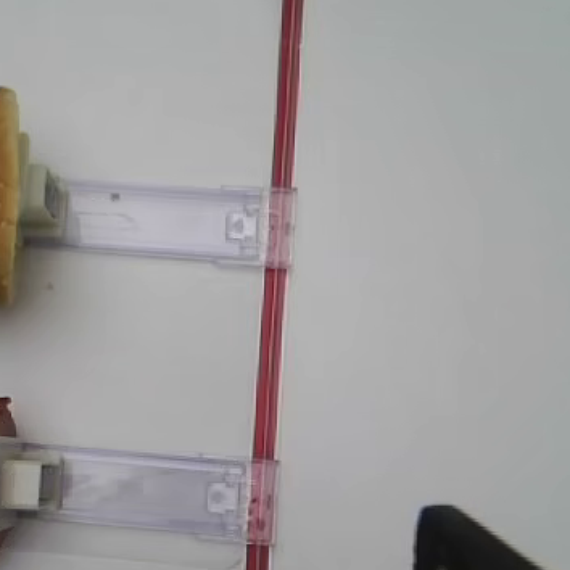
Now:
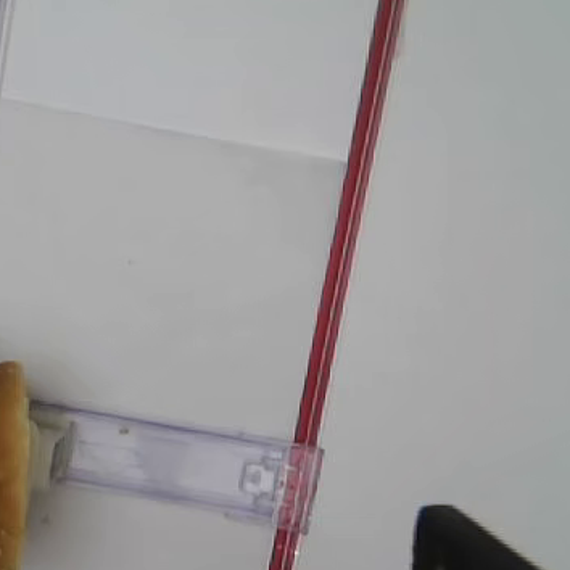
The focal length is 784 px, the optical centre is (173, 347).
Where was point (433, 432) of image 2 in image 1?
[397, 170]
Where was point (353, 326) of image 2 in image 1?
[310, 85]
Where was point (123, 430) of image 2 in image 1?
[114, 196]
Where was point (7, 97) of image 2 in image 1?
out of view
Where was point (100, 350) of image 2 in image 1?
[87, 129]
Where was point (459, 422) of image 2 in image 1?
[419, 158]
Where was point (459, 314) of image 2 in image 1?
[404, 65]
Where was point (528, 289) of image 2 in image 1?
[462, 37]
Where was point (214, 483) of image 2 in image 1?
[201, 237]
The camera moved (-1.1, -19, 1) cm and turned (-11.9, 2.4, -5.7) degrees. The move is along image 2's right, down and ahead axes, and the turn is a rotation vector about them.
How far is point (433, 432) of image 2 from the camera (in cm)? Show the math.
In image 1: (397, 170)
Lens distortion: small
Corrected for the turn = (397, 170) rotated by (11.9, -2.4, 5.7) degrees = (402, 15)
Shift in y = 15 - 432 = -417 px
Pixels from centre = 15 - 347 = -332 px
Depth = (focal length * move down - pixels from centre * move ahead) / shift = (784 * (-19) - (-332) * 1) / (-417) = (-14896 - (-332)) / (-417) = -14564 / (-417) = 34.9 cm
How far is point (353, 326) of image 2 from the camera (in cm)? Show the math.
In image 1: (310, 85)
Lens distortion: small
Corrected for the turn = (310, 85) rotated by (11.9, -2.4, 5.7) degrees = (324, -94)
Shift in y = -94 - 326 = -420 px
Pixels from centre = -94 - 347 = -441 px
Depth = (focal length * move down - pixels from centre * move ahead) / shift = (784 * (-19) - (-441) * 1) / (-420) = (-14896 - (-441)) / (-420) = -14455 / (-420) = 34.4 cm
